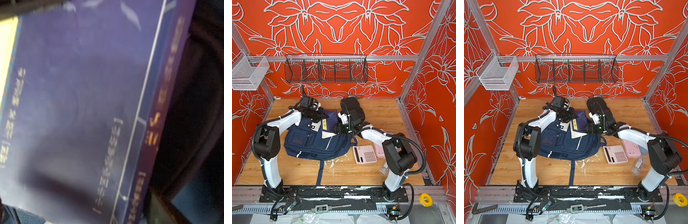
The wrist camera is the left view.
Q1. I'm trying to figure out if the spot at pixel column 99, row 60 or the spot at pixel column 211, row 164 is closer to the camera. Which?
A1. spot at pixel column 99, row 60

Q2. What's the range from the camera to the spot at pixel column 43, row 151? Report lengths in metres. Digits only.
A2. 0.099

Q3. I need to know: is the spot at pixel column 102, row 176 over 0.057 metres from the camera?
A3. yes

Q4. Depth-wise, the spot at pixel column 121, row 118 or the spot at pixel column 218, row 18: which comes first?
A4. spot at pixel column 121, row 118

Q5. what depth is the spot at pixel column 90, row 52 at
Report lengths in metres. Digits only.
A5. 0.094

